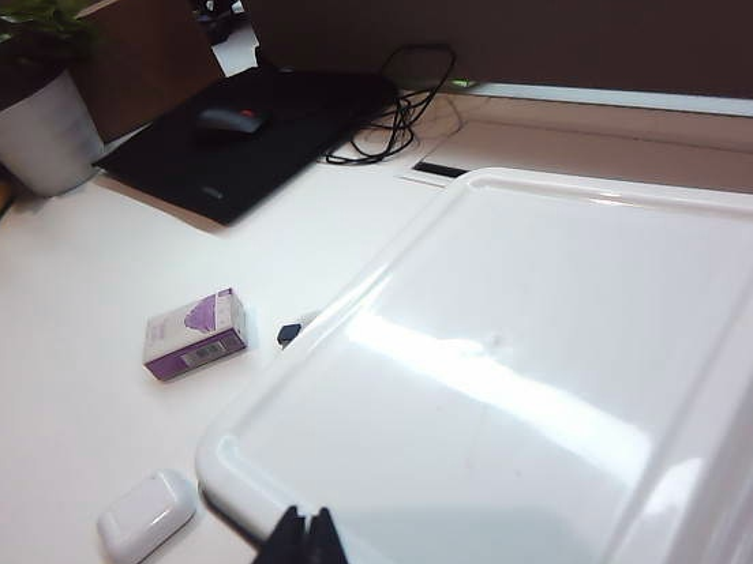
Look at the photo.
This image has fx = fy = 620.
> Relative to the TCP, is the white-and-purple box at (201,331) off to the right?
No.
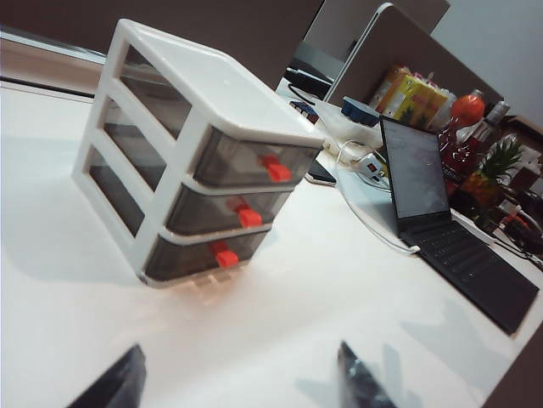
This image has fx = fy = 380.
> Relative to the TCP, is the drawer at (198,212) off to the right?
No.
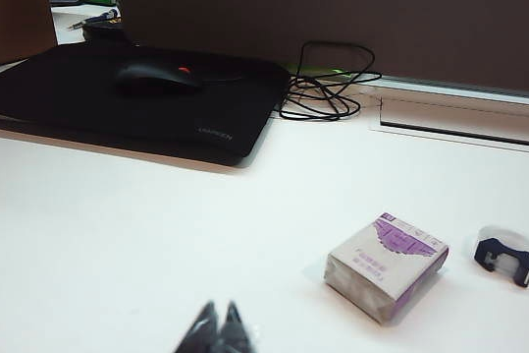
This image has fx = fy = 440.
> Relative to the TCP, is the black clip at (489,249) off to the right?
Yes.
